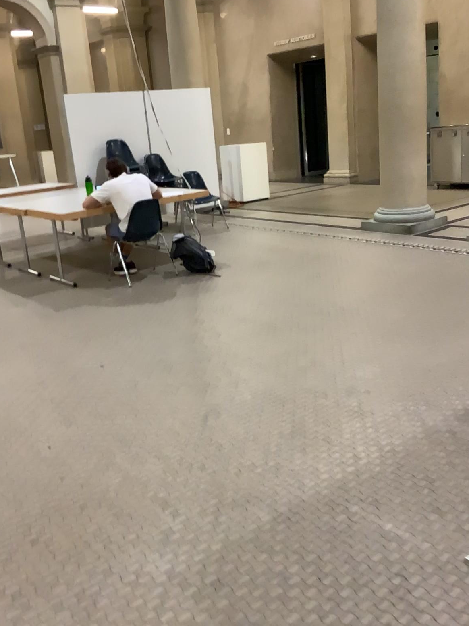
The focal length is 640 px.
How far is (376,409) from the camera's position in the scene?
3.27 m

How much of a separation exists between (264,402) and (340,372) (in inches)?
22.3

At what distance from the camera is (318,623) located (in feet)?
6.46

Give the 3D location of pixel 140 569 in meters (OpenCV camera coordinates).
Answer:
(-0.32, 0.88, 2.25)

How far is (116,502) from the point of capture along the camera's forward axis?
8.68 feet

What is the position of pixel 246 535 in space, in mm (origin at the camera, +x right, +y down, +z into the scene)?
(43, 808, 2381)

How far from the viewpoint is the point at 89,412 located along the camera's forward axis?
3.50m

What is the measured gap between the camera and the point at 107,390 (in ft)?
12.3

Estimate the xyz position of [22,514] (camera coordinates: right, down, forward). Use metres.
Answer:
(-0.84, 0.80, 2.62)

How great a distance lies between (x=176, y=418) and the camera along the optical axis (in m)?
3.35

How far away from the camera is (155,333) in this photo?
185 inches

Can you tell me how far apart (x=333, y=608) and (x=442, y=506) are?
0.67 meters

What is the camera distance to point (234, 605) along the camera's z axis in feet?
6.78

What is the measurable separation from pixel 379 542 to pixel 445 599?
32 centimetres

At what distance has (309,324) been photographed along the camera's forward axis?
15.2 ft
